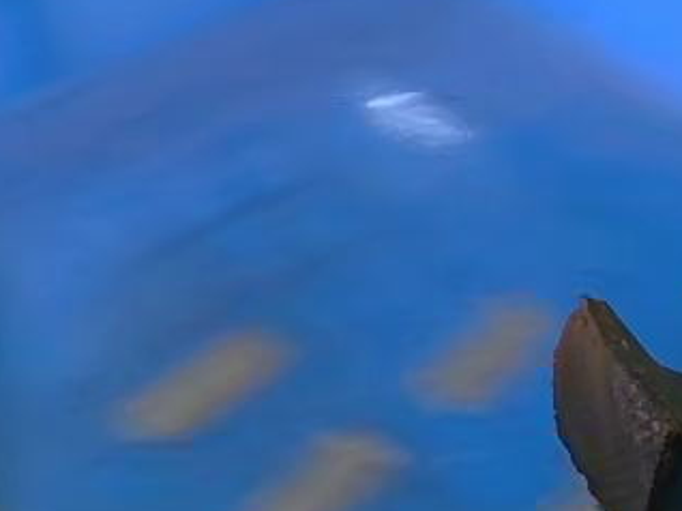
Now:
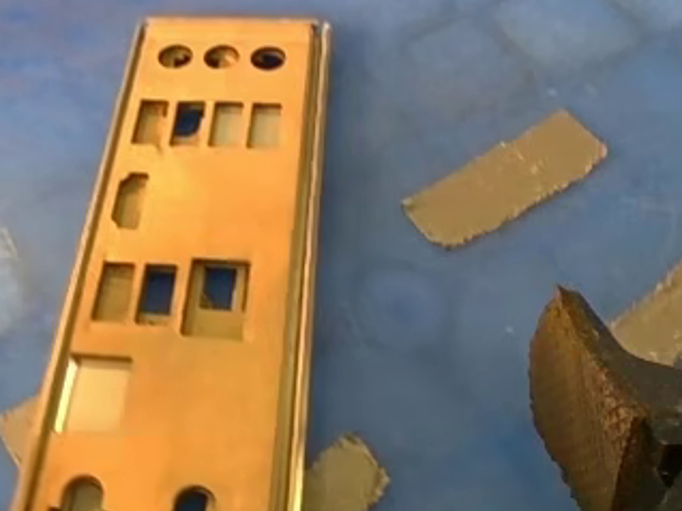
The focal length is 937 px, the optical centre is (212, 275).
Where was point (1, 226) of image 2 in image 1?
out of view
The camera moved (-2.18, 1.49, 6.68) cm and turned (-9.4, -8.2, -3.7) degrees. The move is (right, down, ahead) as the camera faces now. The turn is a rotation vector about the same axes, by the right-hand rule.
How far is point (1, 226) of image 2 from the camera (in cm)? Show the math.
Same point in image 1: out of view, so can't triangulate
Depth ≈ 20.6 cm
